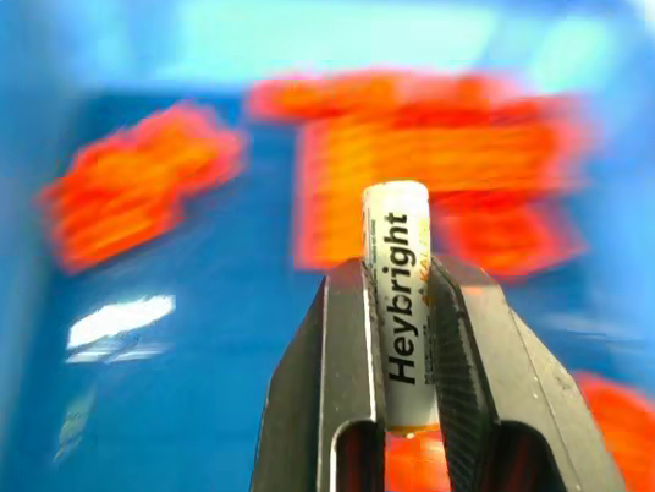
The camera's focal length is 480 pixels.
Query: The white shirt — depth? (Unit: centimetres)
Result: not in view
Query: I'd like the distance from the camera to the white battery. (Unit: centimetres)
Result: 8.9
